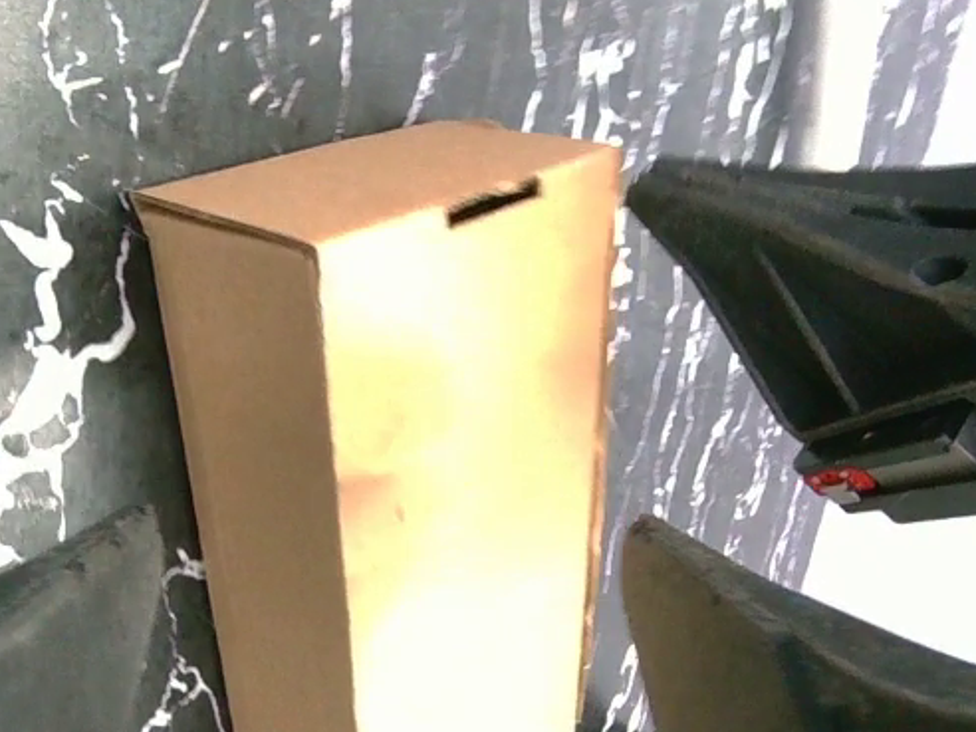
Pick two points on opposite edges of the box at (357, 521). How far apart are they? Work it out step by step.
Physical size ≈ 10.3 cm
Edges: (202, 551), (603, 475)
Size in pixels = √((603 − 202)² + (551 − 475)²) = 408 px
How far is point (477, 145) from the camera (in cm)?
18.7
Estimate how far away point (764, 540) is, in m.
0.608
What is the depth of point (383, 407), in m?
0.153
